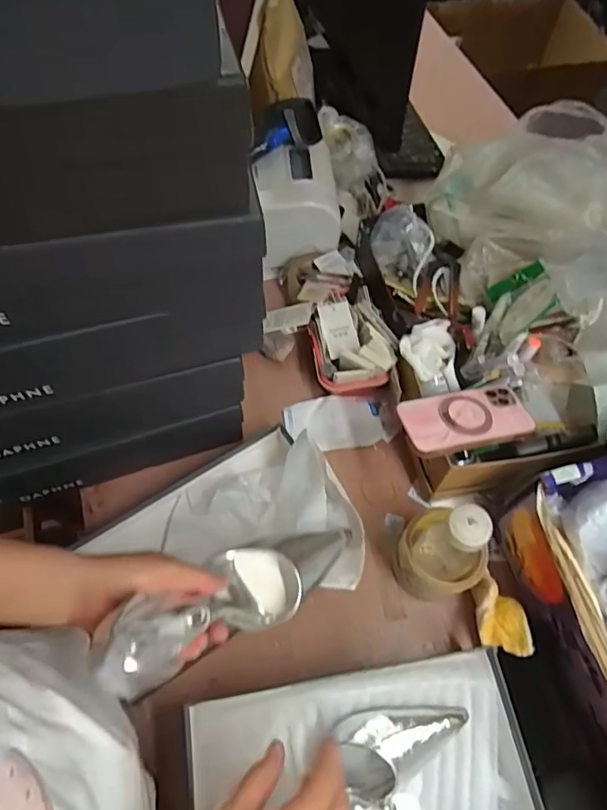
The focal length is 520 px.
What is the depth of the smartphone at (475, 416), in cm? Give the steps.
Edges: (405, 432), (525, 408)
True span across the view ≈ 13.6 cm
Apparent span = √((525 − 405)² + (432 − 408)²) = 122 px
Distance from the camera = focal length × true span ÷ apparent span = 520 × 13.6 ÷ 122 = 58.0 cm
